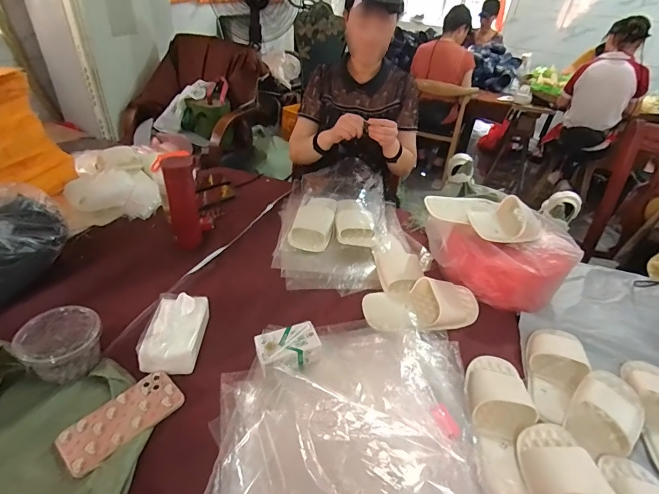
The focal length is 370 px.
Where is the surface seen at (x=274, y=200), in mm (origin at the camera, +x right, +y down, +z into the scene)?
(-161, -134, 1075)

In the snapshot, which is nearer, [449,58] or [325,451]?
[325,451]

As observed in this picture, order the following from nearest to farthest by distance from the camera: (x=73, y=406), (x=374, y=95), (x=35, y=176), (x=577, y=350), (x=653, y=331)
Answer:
(x=73, y=406)
(x=577, y=350)
(x=653, y=331)
(x=35, y=176)
(x=374, y=95)

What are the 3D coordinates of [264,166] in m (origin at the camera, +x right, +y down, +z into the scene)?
(-0.354, -0.439, 2.016)

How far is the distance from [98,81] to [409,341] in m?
1.861

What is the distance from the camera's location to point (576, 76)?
1.928 m

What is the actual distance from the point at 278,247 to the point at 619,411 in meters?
0.726

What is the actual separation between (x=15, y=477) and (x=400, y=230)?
888 mm

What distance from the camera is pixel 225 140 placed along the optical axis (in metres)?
1.773

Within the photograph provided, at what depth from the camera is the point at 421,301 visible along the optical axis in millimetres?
785

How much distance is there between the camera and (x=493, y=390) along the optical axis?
2.099ft

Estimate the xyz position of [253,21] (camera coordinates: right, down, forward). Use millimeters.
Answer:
(-388, -1157, 1898)

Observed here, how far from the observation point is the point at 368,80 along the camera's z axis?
1159 mm

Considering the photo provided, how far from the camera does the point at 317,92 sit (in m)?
1.201

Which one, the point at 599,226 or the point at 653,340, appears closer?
the point at 653,340

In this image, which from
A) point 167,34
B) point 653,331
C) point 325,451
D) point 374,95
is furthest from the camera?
point 167,34

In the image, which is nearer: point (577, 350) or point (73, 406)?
point (73, 406)

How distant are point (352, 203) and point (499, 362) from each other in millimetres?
546

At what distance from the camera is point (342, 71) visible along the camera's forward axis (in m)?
1.183

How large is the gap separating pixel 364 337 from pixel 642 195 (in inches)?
45.21

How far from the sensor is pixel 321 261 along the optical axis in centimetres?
89.2

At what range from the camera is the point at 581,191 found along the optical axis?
2.155 meters

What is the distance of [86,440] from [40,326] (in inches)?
7.98
